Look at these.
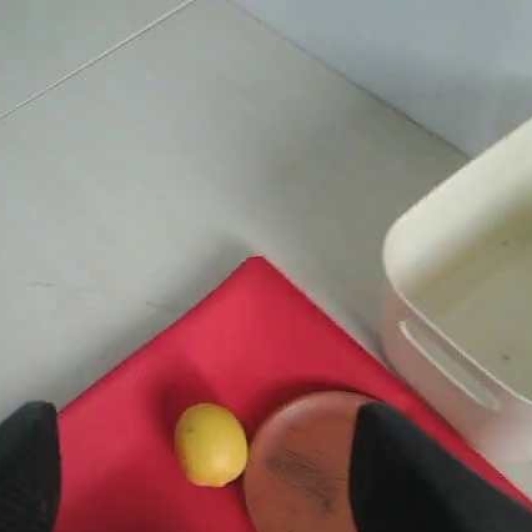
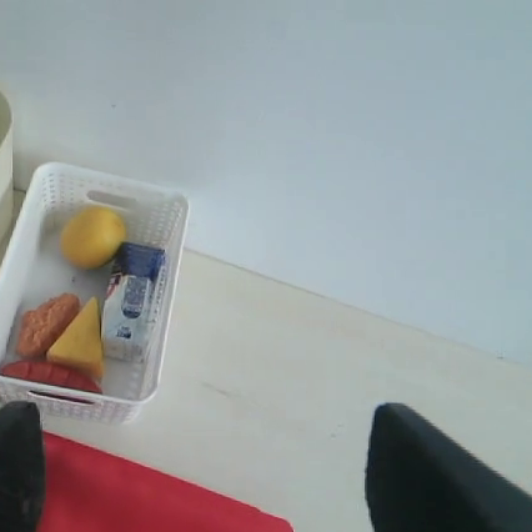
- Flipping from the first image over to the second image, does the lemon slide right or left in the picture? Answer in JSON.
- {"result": "left"}
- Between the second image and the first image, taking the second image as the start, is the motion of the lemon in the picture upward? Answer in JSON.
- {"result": "no"}
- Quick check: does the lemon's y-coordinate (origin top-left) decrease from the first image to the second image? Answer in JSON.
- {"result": "yes"}
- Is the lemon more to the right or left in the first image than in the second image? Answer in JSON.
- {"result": "right"}
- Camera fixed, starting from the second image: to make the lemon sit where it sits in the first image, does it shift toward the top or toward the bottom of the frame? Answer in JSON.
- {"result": "toward the bottom"}
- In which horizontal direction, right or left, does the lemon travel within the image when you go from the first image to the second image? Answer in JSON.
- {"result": "left"}
